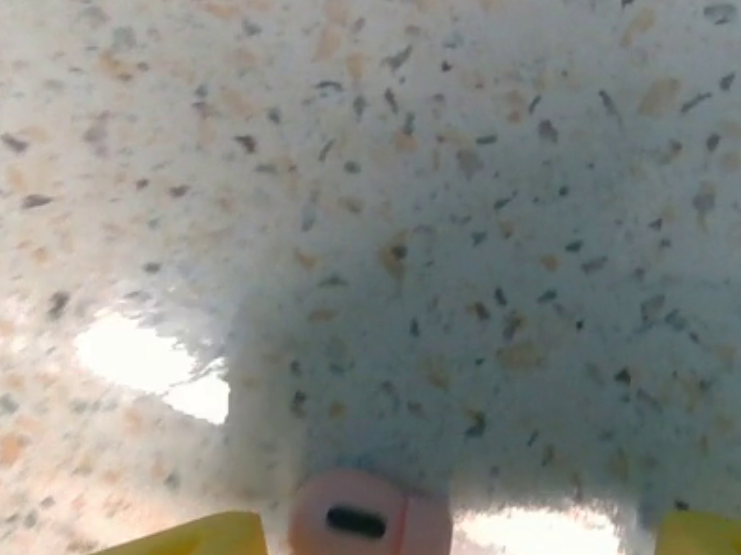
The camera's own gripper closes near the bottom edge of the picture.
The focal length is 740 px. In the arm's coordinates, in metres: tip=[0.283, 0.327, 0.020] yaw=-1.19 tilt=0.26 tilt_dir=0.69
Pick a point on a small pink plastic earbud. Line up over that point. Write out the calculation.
Small pink plastic earbud: pixel (367, 539)
Going straight down, the gripper lands at: (462, 517)
Error right in the image ≈ -0.012 m
Error up in the image ≈ -0.001 m
Image right, in the arm's axes = (cos(yaw), sin(yaw)) = (cos(-1.19), sin(-1.19)) = (0.372, -0.928)
Image up, in the arm's axes = (-sin(yaw), cos(yaw)) = (0.928, 0.372)
Move = error right × image right + error up × image up = -0.012 × (0.372, -0.928) + (-0.001) × (0.928, 0.372) = (-0.005, 0.011) m
Goal = tip + move = (0.283, 0.327) + (-0.005, 0.011) = (0.278, 0.338) m
Distance to move = √((-0.005)² + 0.011²) = 0.012 m
Lined up before moving (within 0.02 m)? 0.012 < 0.02, so yes
